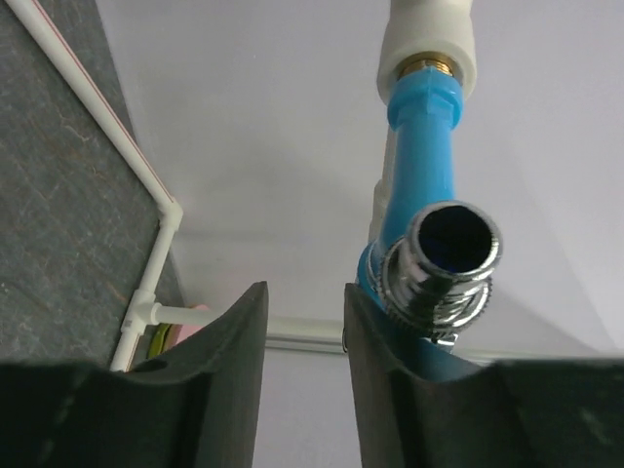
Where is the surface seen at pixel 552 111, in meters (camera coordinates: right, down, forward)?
(0.339, -0.173, 0.528)

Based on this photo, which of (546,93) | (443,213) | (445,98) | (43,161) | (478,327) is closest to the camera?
(443,213)

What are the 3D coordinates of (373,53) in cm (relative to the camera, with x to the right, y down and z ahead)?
(8.7, -24.8, 51.8)

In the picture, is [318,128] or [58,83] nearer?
[58,83]

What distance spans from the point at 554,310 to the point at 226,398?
82.3 centimetres

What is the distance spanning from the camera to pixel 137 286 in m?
0.614

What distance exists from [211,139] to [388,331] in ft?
1.900

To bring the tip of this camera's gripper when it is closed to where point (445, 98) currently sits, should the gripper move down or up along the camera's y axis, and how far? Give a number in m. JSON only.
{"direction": "up", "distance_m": 0.068}

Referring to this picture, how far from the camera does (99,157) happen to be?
0.511m

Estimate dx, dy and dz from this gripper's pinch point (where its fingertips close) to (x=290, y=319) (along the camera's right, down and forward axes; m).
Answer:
(-0.028, 0.104, 0.414)

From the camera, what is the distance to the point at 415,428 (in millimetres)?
56

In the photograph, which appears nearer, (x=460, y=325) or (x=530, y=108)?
(x=460, y=325)

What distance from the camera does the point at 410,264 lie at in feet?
0.277

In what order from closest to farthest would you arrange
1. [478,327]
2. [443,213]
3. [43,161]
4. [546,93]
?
[443,213] < [43,161] < [546,93] < [478,327]

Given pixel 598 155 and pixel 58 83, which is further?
pixel 598 155

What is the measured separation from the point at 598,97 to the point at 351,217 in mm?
390

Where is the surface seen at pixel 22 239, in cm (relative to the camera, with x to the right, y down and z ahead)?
(-30.5, 0.5, 39.9)

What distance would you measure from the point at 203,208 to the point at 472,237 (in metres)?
0.650

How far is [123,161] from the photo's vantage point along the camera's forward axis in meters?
0.561

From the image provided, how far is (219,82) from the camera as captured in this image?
0.565 m

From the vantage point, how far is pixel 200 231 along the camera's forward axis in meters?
0.721

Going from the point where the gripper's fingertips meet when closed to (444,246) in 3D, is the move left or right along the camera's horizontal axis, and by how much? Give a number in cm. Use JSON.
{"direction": "right", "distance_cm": 3.3}

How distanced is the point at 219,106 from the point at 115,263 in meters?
0.283

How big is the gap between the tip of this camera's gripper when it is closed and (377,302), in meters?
0.038

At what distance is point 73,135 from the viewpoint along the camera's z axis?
0.463m

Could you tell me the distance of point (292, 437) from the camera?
2.267 feet

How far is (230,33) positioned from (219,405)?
0.559 meters
